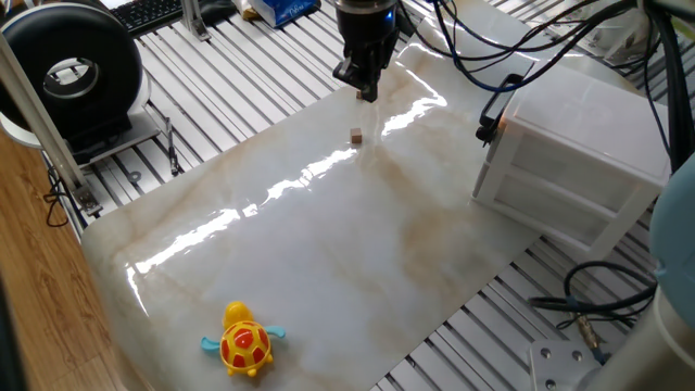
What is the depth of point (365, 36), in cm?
62.6
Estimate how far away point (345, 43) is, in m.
0.648
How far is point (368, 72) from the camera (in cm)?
69.2
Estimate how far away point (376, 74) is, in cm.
71.5
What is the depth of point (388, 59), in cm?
72.1
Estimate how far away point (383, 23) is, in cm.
62.0
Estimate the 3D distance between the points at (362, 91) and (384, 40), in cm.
8.8
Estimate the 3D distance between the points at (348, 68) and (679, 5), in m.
0.390
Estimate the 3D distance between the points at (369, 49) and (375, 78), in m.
0.073
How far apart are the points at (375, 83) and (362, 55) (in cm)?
7.2
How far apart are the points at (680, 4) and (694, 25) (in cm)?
1.9
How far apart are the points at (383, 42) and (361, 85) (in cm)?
6.4
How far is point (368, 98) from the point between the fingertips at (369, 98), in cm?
1.6
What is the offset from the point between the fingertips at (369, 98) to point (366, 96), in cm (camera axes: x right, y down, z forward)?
-0.6, 0.1, -2.1
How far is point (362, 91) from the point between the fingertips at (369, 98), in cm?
2.6
